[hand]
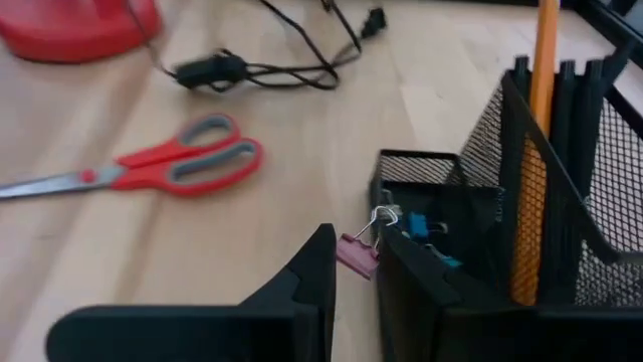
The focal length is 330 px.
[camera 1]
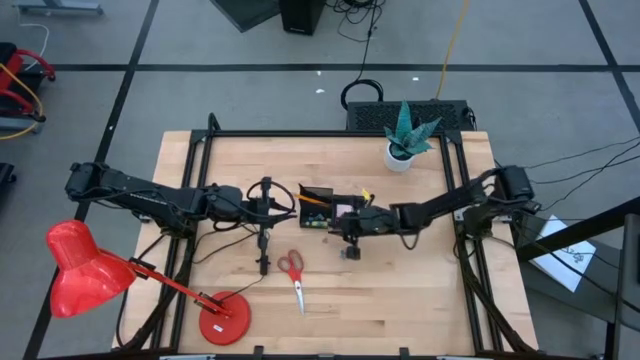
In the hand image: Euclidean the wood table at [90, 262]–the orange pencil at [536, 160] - 0.238 meters
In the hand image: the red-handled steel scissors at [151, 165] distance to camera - 0.224 meters
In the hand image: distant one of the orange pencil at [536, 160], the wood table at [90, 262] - the wood table
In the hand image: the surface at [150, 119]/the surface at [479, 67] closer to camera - the surface at [150, 119]
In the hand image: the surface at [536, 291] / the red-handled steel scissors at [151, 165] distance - 0.236 meters
